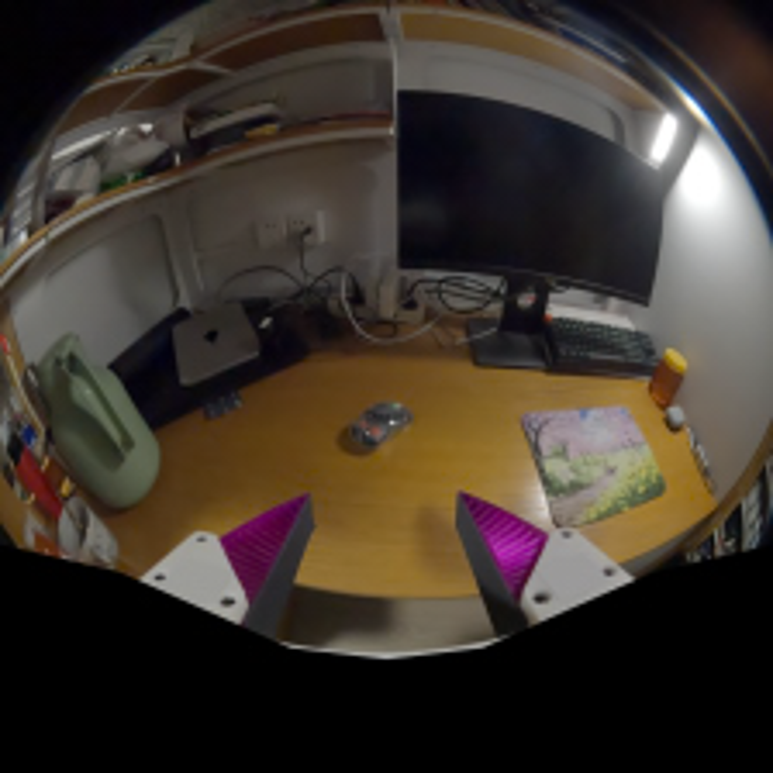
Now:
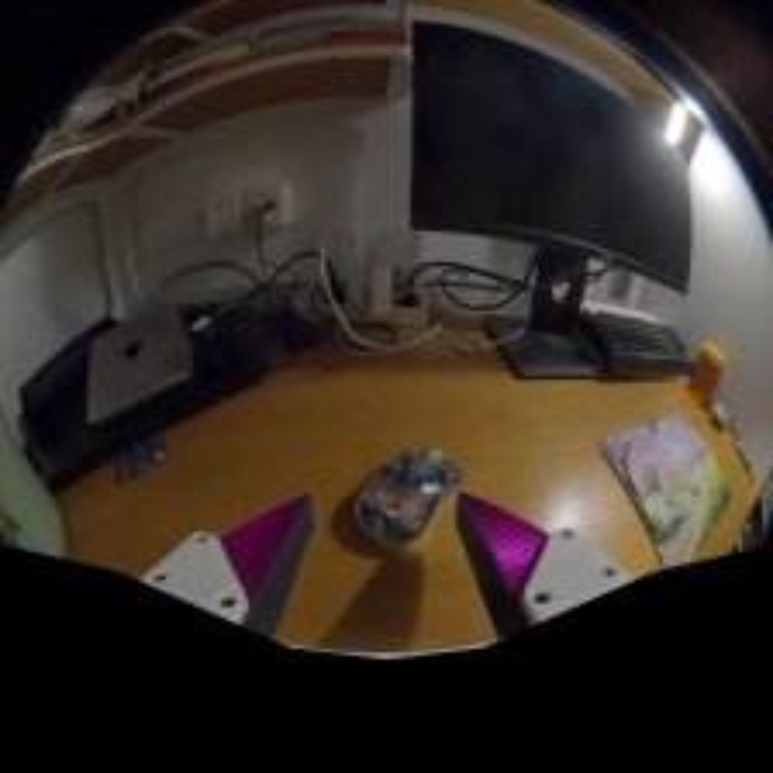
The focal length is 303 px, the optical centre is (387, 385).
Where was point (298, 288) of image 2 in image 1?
[331, 292]
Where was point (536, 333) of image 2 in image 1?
[505, 332]
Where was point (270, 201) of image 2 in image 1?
[309, 227]
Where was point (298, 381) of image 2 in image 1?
[328, 360]
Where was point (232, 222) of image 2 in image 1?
[280, 240]
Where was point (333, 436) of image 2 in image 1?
[345, 394]
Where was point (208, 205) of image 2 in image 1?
[260, 225]
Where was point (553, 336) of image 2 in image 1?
[520, 335]
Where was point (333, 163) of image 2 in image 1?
[355, 197]
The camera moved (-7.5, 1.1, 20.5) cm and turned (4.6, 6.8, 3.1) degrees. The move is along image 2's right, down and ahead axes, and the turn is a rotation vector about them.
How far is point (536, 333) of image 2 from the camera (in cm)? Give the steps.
In image 1: (505, 332)
Lens distortion: too large to triangulate
Depth by eye ≈ 48.1 cm
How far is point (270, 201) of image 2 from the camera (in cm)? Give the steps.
In image 1: (309, 227)
Lens distortion: too large to triangulate
Depth by eye ≈ 43.4 cm
